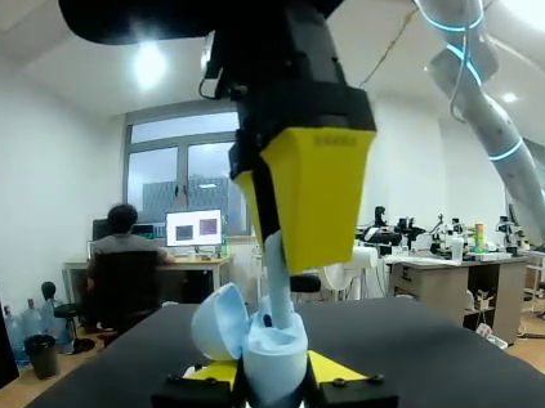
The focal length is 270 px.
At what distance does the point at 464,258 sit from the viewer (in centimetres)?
137.1

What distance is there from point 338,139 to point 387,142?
2989 millimetres

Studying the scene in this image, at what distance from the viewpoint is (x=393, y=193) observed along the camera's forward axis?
8.635 feet

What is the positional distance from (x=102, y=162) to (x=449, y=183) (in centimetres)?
406.8

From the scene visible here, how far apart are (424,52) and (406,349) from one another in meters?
2.529

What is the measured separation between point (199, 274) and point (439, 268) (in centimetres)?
177.4

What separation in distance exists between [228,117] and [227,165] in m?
0.599

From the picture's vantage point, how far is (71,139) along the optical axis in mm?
2261

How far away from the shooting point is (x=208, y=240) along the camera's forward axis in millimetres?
2394

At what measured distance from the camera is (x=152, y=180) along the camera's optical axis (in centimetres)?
309.8

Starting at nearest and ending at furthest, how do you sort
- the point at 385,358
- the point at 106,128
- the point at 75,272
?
the point at 385,358 < the point at 75,272 < the point at 106,128

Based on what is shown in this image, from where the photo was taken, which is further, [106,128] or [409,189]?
[106,128]

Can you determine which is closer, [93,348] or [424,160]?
[93,348]

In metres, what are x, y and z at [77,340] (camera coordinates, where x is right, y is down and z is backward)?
(-1.631, 1.038, -1.598)

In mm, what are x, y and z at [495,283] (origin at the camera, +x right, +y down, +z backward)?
(1415, 426, -1229)

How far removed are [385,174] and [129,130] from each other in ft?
10.410

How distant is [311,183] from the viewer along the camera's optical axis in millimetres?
64

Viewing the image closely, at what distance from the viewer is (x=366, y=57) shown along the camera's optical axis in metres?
2.152

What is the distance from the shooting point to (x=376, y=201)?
2.753 meters

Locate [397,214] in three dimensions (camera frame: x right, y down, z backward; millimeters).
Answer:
(1290, 70, -2605)

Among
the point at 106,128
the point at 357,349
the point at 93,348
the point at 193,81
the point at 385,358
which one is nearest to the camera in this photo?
the point at 385,358

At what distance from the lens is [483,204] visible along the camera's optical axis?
256.7 centimetres

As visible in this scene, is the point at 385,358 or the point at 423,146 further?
the point at 423,146
